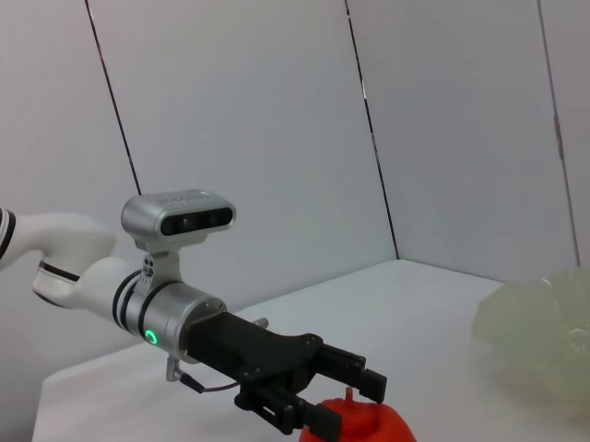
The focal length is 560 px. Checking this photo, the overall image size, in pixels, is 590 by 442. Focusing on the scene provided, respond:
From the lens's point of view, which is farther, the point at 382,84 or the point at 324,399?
the point at 382,84

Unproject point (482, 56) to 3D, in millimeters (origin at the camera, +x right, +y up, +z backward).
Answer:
(219, 200, -678)

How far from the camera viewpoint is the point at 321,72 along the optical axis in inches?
36.49

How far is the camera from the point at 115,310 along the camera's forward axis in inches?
18.76

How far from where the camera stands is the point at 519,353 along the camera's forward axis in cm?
44.1

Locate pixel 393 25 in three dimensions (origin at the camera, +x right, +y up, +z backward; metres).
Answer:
(0.136, 0.291, -0.830)

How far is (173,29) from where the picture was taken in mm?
846

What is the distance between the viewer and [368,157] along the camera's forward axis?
38.03 inches

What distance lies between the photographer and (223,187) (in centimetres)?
88.8

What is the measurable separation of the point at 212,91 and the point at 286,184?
0.616 feet

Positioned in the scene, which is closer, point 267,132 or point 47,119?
point 47,119

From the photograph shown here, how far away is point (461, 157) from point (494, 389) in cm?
36.5

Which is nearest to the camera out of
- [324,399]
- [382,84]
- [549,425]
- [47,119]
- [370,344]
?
[549,425]

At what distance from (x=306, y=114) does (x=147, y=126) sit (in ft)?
0.835

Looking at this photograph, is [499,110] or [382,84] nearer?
[499,110]

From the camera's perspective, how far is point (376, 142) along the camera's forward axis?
0.961 m

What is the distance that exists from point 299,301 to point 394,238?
0.230m

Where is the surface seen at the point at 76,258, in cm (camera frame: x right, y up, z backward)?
(-21.5, -3.5, -53.9)

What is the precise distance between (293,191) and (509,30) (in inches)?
16.42

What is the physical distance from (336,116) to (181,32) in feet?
0.919

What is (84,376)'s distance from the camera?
2.470 ft

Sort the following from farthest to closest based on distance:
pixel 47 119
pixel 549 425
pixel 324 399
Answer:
pixel 47 119, pixel 324 399, pixel 549 425

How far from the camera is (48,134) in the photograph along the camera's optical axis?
31.51 inches
